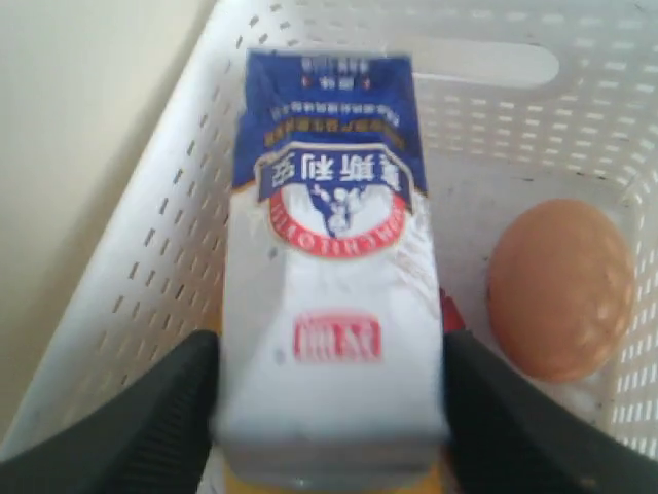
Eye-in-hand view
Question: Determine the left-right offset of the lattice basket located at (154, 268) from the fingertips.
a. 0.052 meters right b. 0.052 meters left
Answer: b

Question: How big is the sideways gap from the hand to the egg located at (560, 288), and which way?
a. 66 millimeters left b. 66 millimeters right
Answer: b

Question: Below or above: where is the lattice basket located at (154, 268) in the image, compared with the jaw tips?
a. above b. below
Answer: a

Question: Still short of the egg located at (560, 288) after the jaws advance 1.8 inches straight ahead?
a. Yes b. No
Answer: b

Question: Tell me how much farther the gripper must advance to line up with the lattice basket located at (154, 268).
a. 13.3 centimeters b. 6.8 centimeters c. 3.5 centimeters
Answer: c

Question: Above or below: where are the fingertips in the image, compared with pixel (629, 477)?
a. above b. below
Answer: a

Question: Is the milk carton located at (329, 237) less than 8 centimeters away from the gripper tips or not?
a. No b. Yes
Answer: b

